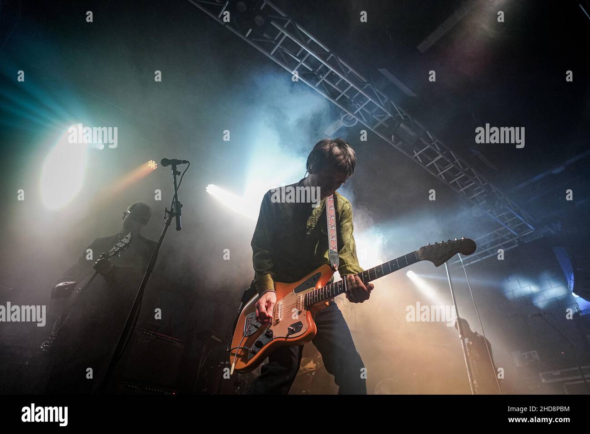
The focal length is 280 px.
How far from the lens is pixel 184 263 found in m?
7.32

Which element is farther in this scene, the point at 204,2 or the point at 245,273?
the point at 245,273

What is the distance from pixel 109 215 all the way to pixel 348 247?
589 centimetres

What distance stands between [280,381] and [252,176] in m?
6.76

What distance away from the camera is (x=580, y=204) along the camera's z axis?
885cm

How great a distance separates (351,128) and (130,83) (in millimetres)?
5436

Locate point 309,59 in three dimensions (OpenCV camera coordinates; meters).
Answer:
(0.29, -3.11, 5.55)

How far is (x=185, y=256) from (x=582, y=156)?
38.3ft

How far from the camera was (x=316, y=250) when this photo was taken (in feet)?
9.81

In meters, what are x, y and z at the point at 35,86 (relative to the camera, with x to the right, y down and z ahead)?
(-5.24, -2.64, 5.69)

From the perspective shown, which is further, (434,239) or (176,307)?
(434,239)

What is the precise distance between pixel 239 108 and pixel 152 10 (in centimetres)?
247

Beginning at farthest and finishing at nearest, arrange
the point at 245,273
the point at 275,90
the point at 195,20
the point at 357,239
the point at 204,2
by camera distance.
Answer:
the point at 357,239 > the point at 245,273 > the point at 275,90 > the point at 195,20 > the point at 204,2

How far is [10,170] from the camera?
538 centimetres

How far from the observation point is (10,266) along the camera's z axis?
17.2 ft

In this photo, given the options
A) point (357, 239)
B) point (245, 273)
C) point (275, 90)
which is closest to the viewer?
point (275, 90)

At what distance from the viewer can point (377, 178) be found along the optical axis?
9.17 m

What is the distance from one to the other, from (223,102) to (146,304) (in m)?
5.08

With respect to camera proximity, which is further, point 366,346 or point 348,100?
point 366,346

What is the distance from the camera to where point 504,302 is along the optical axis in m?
12.4

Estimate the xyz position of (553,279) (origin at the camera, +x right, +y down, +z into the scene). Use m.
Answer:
(10.54, 2.56, 11.42)

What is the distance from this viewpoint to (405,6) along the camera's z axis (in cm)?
549

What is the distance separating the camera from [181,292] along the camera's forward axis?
7.07 m
